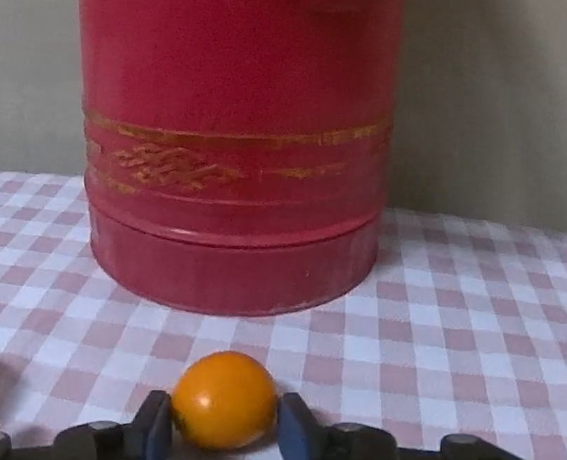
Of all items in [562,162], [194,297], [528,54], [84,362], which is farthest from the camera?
[562,162]

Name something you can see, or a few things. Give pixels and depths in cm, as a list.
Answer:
- smaller smooth orange fruit [225,399]: 13.1 cm

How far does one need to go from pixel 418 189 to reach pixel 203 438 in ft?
0.841

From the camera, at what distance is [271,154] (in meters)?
0.193

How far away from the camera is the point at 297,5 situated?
0.166 metres

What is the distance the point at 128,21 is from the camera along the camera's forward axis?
0.179 meters

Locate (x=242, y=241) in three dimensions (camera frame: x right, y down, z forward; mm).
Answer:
(-16, 5, 206)

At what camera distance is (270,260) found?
212 mm

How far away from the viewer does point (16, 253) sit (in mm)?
247

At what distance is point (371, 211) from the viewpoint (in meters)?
0.237

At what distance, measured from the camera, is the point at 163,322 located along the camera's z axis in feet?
0.694

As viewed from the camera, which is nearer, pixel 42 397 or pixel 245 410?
pixel 245 410

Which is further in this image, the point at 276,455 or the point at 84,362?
the point at 84,362

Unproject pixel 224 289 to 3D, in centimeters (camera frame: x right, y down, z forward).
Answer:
(-2.5, 2.5, 21.4)

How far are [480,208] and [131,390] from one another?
267 millimetres

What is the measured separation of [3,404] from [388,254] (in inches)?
7.87

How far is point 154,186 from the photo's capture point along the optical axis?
0.202 meters

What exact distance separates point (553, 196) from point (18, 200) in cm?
36.0
